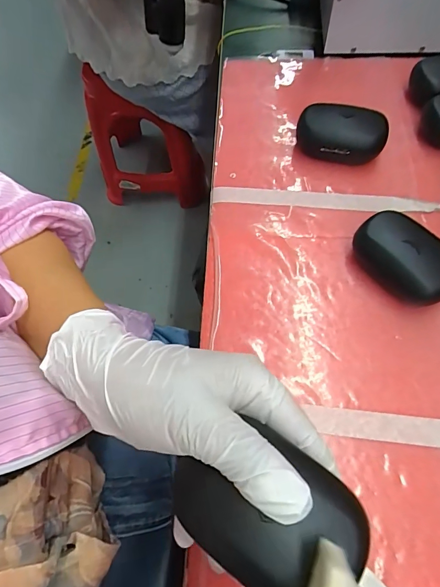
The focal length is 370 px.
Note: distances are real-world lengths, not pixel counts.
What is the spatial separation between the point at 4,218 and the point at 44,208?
0.03m

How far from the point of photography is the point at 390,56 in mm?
451

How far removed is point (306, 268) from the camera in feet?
1.09

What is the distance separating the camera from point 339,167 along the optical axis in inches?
14.91

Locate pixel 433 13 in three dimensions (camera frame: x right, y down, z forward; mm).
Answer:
(235, -307, 413)

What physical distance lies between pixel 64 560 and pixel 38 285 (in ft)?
0.52

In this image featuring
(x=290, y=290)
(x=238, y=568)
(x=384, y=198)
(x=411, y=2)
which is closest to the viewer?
(x=238, y=568)

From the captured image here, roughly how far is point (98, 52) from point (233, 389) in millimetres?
987

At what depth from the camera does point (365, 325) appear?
0.30 meters

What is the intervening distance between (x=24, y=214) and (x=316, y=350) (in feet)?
0.77

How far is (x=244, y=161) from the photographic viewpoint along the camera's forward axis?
394 millimetres

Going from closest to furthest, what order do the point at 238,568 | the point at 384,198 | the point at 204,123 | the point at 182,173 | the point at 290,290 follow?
the point at 238,568 < the point at 290,290 < the point at 384,198 < the point at 204,123 < the point at 182,173

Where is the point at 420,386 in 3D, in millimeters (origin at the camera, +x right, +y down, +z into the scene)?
(150, 69, 280)

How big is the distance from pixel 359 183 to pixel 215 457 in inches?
12.44

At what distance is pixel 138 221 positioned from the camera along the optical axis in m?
1.42

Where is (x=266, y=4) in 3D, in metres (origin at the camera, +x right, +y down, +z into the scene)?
(0.066, -0.407, 0.529)

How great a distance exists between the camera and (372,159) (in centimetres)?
37.2

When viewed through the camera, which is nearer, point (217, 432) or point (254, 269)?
point (217, 432)

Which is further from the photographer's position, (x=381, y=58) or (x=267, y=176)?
(x=381, y=58)

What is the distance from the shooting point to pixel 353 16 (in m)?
0.42

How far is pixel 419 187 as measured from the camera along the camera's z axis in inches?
14.20

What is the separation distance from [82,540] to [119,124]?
1.54 m

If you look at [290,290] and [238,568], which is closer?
[238,568]
